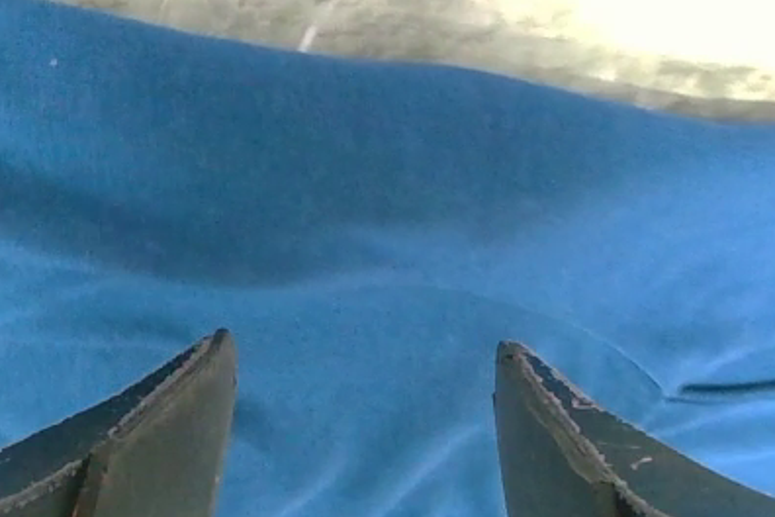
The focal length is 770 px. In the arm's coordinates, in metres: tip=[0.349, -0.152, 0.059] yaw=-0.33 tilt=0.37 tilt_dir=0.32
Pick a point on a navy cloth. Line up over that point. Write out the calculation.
Navy cloth: pixel (32, 194)
Spot straight below the gripper: (336, 286)
Offset right in the picture: about -0.054 m
Offset up in the picture: about 0.031 m
Picture right, in the arm's axes = (cos(yaw), sin(yaw)) = (cos(-0.33), sin(-0.33)) = (0.946, -0.324)
Picture up, in the arm's axes = (-sin(yaw), cos(yaw)) = (0.324, 0.946)
Move = offset right * picture right + offset up * picture up = -0.054 * (0.946, -0.324) + 0.031 * (0.324, 0.946) = (-0.041, 0.047) m
New position = tip + move = (0.349, -0.152) + (-0.041, 0.047) = (0.308, -0.105) m
Length of the move = sqrt((-0.041)^2 + 0.047^2) = 0.062 m
Lined up already (within 0.02 m)? 0.062 >= 0.02, so no
